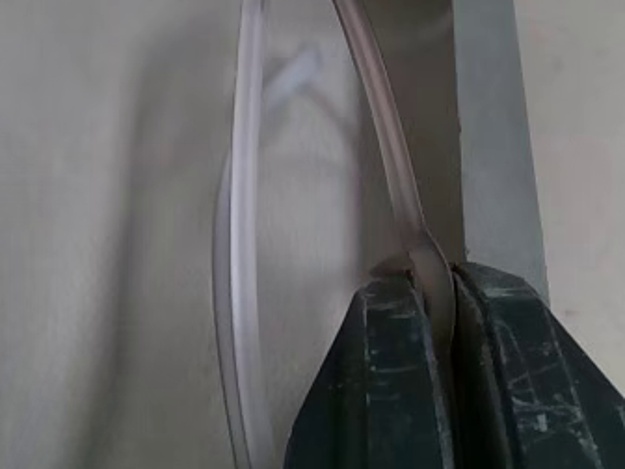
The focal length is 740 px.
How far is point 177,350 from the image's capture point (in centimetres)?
14.1

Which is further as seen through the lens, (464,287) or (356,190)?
(356,190)

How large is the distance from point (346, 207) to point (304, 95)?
0.086ft

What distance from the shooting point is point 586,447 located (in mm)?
62

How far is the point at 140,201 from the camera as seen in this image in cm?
15.4

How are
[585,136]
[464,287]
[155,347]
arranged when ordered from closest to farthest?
1. [464,287]
2. [155,347]
3. [585,136]

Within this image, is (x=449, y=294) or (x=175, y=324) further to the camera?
(x=175, y=324)

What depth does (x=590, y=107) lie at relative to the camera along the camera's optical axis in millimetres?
174

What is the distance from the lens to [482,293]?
81mm

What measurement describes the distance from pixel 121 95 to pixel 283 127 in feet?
0.121

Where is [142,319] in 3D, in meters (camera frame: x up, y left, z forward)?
(-0.016, 0.032, 0.143)

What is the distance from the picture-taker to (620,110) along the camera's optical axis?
0.573 feet

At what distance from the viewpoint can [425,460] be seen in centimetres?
6.2

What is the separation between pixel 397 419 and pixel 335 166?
0.317ft

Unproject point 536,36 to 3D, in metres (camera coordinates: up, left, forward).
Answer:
(0.050, -0.057, 0.182)

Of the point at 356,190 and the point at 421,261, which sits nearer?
the point at 421,261

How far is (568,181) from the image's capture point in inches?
6.43

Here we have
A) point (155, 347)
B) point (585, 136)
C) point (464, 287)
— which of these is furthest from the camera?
point (585, 136)

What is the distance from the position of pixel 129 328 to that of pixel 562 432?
0.097 meters

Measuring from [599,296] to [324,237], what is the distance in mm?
60

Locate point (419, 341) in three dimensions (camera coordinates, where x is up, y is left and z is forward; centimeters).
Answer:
(-1.1, -1.1, 7.5)

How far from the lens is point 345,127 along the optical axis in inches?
6.21

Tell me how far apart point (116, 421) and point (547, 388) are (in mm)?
90
